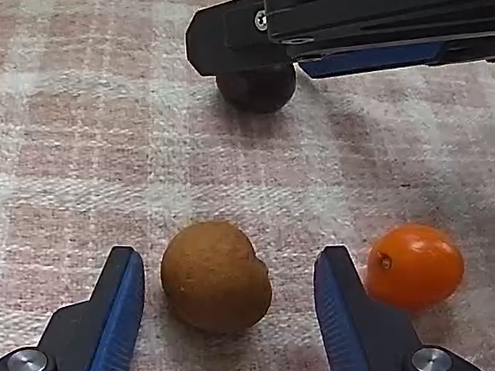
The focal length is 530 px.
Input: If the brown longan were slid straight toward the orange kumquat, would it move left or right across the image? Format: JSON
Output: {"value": "right"}
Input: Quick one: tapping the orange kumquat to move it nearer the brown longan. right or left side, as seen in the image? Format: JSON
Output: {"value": "right"}
